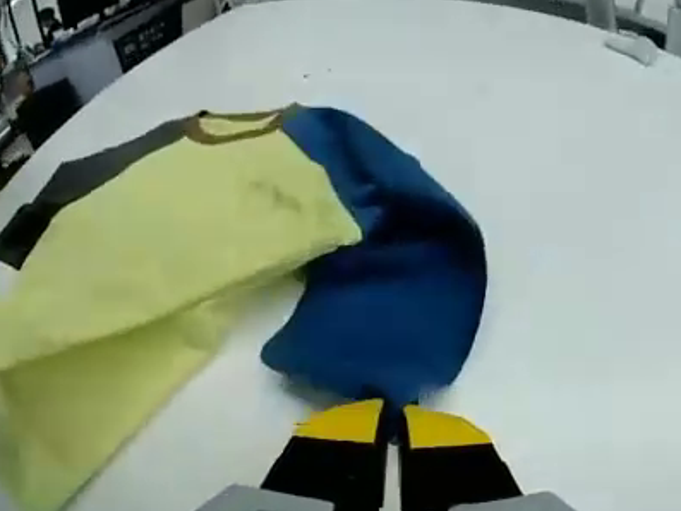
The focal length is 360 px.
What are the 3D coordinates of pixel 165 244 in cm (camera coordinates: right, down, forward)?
(-14.0, -0.7, 26.4)

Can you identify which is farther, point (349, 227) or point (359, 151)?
point (359, 151)

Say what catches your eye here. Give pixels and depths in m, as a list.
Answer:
- white worktop (640, 187): 0.254 m

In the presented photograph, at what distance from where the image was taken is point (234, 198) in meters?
0.287

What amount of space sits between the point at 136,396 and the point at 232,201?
0.168m

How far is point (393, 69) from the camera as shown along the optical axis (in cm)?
43.0

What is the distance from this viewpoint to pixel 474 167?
28.7cm

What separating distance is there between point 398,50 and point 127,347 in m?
0.512

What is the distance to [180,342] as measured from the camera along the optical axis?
21.1 cm

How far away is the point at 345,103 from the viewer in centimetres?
37.5

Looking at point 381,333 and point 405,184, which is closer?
point 381,333

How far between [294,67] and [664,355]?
53.2cm

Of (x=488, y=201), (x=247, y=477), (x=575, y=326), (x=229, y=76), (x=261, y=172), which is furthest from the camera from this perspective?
(x=229, y=76)

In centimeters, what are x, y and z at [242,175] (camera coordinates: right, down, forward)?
(-8.7, -6.9, 30.5)

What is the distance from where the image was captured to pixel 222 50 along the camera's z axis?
578 millimetres

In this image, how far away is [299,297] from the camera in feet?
0.732

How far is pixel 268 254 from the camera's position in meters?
0.244

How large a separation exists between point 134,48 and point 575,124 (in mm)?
2263
